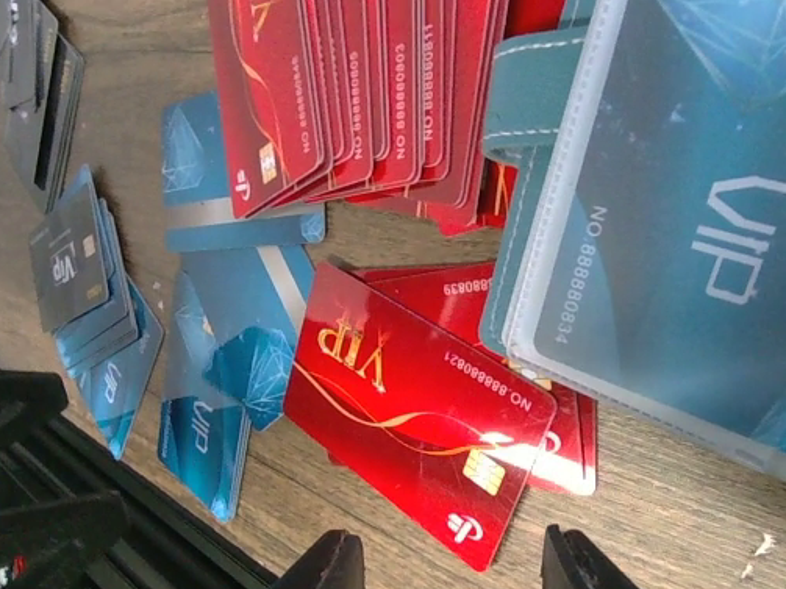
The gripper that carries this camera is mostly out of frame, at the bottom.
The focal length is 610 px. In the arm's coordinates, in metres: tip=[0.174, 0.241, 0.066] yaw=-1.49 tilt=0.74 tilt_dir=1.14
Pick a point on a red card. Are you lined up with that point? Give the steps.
Red card: pixel (425, 439)
Where the gripper would land if it went straight down: (601, 482)
Offset right in the image ~ -0.050 m
Offset up in the image ~ 0.002 m
Image right, in the arm's axes = (cos(yaw), sin(yaw)) = (cos(-1.49), sin(-1.49)) = (0.081, -0.997)
Image up, in the arm's axes = (-sin(yaw), cos(yaw)) = (0.997, 0.081)
Move = offset right * image right + offset up * image up = -0.050 * (0.081, -0.997) + 0.002 * (0.997, 0.081) = (-0.002, 0.050) m
Target = tip + move = (0.174, 0.241) + (-0.002, 0.050) = (0.172, 0.291) m
Length of the move = sqrt((-0.002)**2 + 0.050**2) = 0.050 m
Lined up (within 0.02 m)? 0.050 >= 0.02, so no
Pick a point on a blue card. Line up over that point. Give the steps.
Blue card: pixel (203, 425)
Where the gripper would land if it went straight down: (601, 482)
Offset right in the image ~ -0.160 m
Offset up in the image ~ -0.010 m (as if seen from straight overhead; perspective puts the point's pixel above the landing spot)
Image right, in the arm's axes = (cos(yaw), sin(yaw)) = (cos(-1.49), sin(-1.49)) = (0.081, -0.997)
Image up, in the arm's axes = (-sin(yaw), cos(yaw)) = (0.997, 0.081)
Move = offset right * image right + offset up * image up = -0.160 * (0.081, -0.997) + (-0.010) * (0.997, 0.081) = (-0.023, 0.159) m
Target = tip + move = (0.174, 0.241) + (-0.023, 0.159) = (0.151, 0.400) m
Length of the move = sqrt((-0.023)**2 + 0.159**2) = 0.161 m
Lined up before moving (within 0.02 m)? 0.161 >= 0.02, so no
